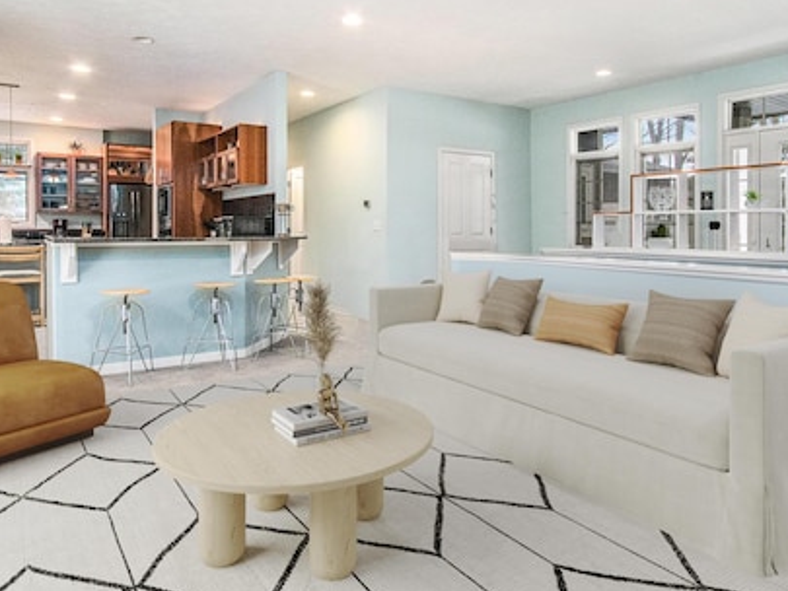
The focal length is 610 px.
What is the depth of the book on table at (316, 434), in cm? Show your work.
Edges: (275, 431), (368, 428)
Actual size ≈ 32.4 cm
Size in pixels = √((368 - 275)² + (431 - 428)²) = 93 px
Depth = focal length · actual size / size in pixels = 610 · 32.4 / 93 = 212.5 cm
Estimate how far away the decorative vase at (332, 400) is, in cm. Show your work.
Edges: (324, 371), (338, 428)
Actual size ≈ 21.4 cm
Size in pixels = √((338 - 324)² + (428 - 371)²) = 59 px
Depth = focal length · actual size / size in pixels = 610 · 21.4 / 59 = 221.3 cm
